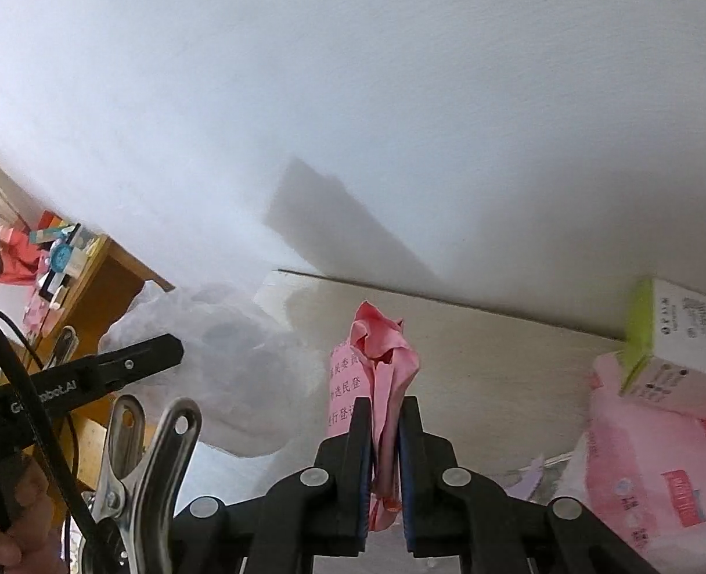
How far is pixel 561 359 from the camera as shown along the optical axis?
0.214m

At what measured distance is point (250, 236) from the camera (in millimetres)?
349

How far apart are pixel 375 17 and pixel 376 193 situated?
105 millimetres

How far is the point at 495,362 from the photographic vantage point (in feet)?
0.775

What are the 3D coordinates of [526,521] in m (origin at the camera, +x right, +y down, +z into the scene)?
(0.037, 0.051, 0.058)

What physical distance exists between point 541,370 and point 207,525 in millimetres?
227

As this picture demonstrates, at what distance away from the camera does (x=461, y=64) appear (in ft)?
0.330

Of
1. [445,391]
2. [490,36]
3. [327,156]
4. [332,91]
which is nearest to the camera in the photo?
[490,36]

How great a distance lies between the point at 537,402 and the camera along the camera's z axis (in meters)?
0.207

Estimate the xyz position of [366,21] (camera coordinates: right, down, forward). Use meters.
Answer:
(0.002, -0.093, 0.100)

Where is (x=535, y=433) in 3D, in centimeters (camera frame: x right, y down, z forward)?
(11.8, 9.5, 19.7)

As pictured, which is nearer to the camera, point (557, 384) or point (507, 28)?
point (507, 28)

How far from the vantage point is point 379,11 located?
0.309ft

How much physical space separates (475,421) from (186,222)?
388 mm

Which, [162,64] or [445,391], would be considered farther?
[445,391]

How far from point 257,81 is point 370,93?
6.1 centimetres

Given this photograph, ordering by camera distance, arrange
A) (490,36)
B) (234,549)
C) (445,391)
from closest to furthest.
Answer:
(234,549) → (490,36) → (445,391)

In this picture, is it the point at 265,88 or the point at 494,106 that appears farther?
the point at 265,88

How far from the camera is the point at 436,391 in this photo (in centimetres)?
24.6

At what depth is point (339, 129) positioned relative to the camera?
0.160 metres

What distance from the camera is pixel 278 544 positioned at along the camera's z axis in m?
0.054

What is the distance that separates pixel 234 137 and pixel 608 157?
0.656ft

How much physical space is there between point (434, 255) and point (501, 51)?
14.6 cm
